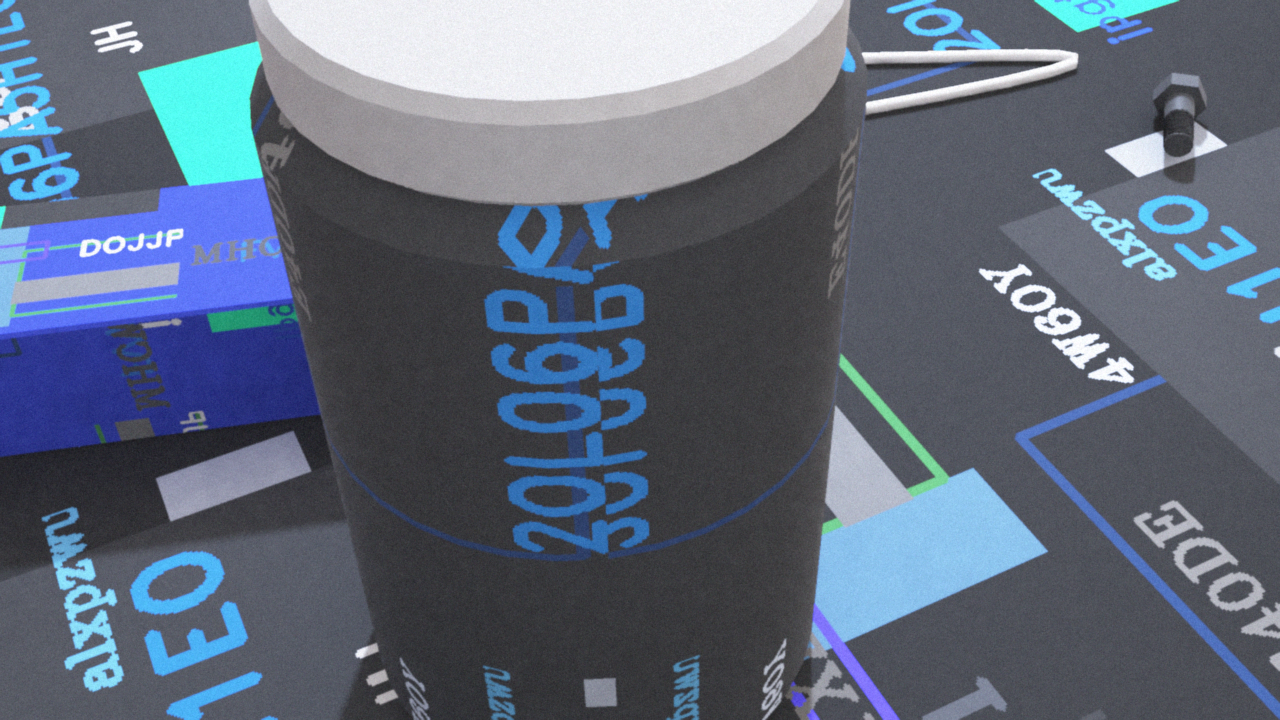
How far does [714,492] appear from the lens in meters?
0.21

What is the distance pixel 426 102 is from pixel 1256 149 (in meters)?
0.31

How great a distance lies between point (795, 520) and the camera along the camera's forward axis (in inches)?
9.23

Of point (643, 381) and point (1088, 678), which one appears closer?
point (643, 381)

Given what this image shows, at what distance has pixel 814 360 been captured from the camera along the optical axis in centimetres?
21.2

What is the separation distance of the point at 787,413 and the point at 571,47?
0.07 m

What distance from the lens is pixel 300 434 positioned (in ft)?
1.08

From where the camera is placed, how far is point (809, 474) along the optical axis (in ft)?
0.76

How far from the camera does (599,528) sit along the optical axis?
0.21 metres

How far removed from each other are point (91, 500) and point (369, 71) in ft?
0.60

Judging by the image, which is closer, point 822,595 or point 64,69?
point 822,595

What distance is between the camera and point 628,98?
0.17m

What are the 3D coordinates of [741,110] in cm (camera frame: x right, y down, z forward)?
(1.2, -2.9, 17.2)

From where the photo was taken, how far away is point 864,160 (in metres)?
0.40

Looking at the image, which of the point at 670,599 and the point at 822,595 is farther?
the point at 822,595

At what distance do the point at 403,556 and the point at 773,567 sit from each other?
0.194 ft

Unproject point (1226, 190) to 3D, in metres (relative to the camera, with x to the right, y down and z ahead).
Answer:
(0.156, -0.045, 0.389)

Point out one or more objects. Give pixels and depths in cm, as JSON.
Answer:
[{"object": "bolt", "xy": [1179, 111], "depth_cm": 39.9}]
